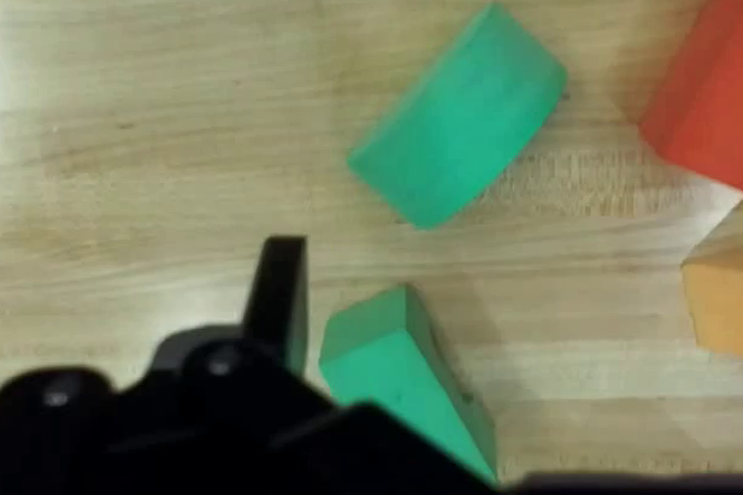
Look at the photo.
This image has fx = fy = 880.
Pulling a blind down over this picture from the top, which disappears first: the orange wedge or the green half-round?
the green half-round
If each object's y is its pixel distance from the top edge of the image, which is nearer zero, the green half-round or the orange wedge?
the green half-round
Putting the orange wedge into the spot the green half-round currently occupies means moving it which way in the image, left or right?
left
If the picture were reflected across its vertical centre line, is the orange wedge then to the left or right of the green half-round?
left
